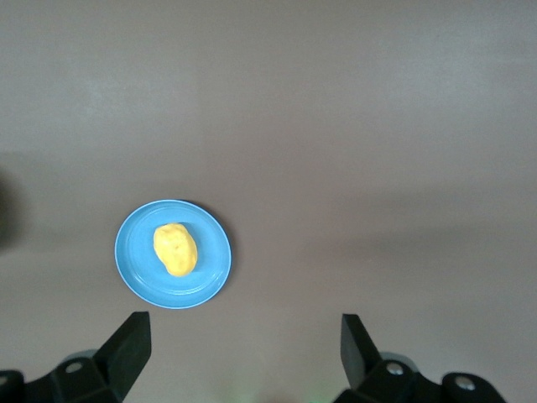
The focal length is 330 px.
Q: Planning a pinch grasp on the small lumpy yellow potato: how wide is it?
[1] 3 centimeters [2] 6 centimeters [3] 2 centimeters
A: 2
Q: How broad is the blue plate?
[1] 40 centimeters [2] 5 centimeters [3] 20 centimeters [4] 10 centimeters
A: 3
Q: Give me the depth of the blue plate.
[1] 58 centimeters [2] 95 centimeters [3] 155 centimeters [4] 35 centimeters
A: 1
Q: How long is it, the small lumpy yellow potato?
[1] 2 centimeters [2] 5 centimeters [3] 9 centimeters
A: 3
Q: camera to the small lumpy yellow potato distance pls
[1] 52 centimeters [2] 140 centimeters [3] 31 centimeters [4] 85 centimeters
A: 1
